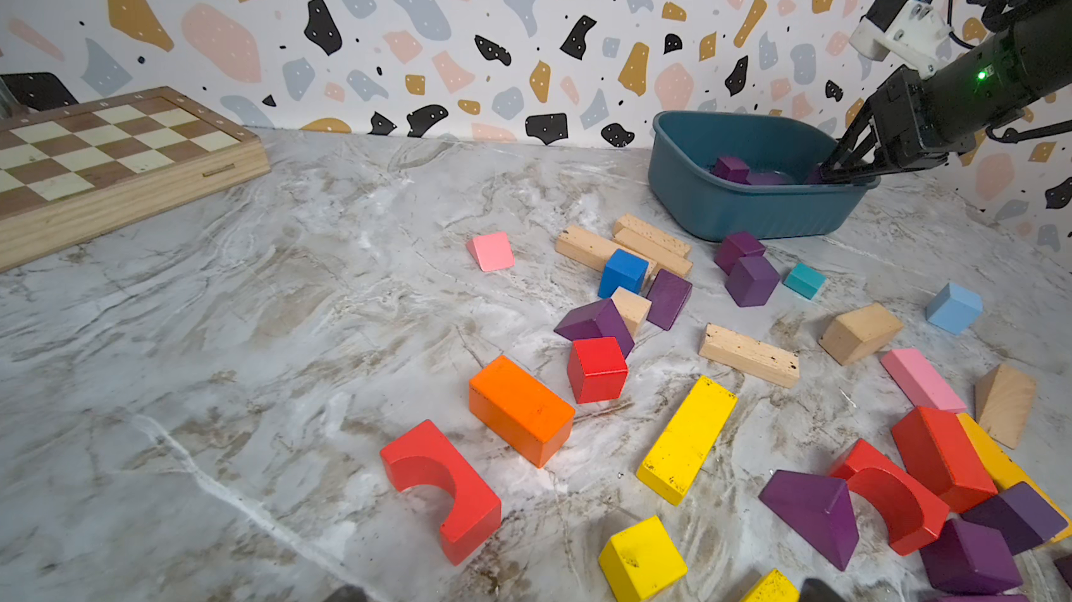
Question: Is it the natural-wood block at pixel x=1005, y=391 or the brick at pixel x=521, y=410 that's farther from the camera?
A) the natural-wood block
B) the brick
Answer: A) the natural-wood block

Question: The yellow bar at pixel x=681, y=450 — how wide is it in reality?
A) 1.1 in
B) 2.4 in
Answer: A) 1.1 in

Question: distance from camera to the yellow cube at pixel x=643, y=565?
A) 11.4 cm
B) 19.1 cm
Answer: B) 19.1 cm

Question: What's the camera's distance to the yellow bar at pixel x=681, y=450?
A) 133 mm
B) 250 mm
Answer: B) 250 mm

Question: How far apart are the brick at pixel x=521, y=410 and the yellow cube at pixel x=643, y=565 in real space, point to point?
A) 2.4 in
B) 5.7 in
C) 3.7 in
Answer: C) 3.7 in

